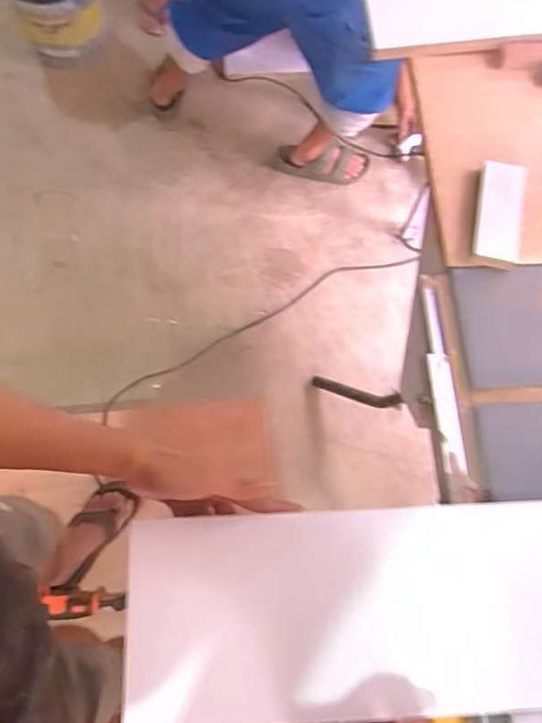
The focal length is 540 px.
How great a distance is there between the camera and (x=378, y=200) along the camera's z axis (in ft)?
5.421

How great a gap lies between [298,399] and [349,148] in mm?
804

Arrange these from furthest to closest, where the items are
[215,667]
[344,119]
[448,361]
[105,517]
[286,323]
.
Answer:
[286,323]
[344,119]
[105,517]
[448,361]
[215,667]

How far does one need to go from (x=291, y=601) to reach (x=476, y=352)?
0.343 m

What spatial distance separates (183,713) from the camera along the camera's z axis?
1.583 ft

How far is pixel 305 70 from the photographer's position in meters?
1.814

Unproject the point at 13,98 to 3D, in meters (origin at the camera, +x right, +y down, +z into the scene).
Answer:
(-0.808, -0.827, 1.700)

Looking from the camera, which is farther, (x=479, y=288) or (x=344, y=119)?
(x=344, y=119)

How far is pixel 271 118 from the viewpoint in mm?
1816

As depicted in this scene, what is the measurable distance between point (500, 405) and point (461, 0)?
25.21 inches

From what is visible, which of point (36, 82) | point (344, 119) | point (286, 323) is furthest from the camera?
point (36, 82)

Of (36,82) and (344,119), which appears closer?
(344,119)

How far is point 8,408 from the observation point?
42.5cm

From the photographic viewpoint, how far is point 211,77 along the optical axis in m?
1.775

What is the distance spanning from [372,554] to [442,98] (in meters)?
0.598

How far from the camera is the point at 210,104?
180.0cm

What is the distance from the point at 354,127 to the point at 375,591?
1232 mm

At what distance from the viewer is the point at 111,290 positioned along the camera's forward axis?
1.551 metres

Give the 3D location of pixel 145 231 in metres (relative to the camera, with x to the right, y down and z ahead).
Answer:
(-0.375, -0.390, 1.616)

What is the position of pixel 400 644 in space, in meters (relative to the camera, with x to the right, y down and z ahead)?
(0.120, 0.261, 0.500)

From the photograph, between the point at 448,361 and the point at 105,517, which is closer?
the point at 448,361

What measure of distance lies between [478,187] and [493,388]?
256 millimetres

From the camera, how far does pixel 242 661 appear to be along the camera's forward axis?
50.3 cm
